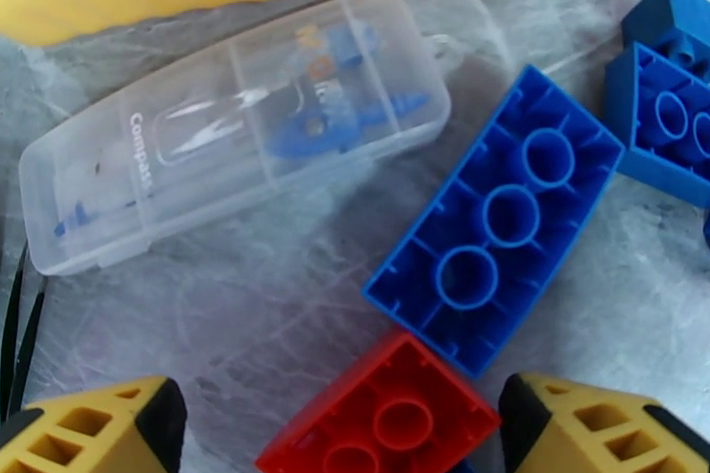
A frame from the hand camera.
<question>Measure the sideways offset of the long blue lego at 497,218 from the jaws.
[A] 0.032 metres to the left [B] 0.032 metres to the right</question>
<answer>[B]</answer>
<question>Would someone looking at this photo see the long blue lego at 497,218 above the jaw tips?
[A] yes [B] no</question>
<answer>[A]</answer>
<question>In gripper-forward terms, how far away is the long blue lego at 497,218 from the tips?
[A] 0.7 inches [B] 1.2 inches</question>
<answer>[A]</answer>
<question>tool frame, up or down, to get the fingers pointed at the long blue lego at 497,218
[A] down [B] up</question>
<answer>[B]</answer>
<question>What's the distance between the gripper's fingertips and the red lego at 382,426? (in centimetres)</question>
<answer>1.2 centimetres.</answer>
